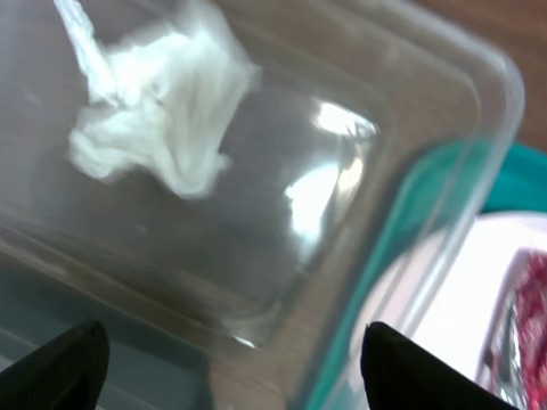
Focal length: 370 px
> Give the straight-line distance between the teal tray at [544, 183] and the tool tip.
25 cm.
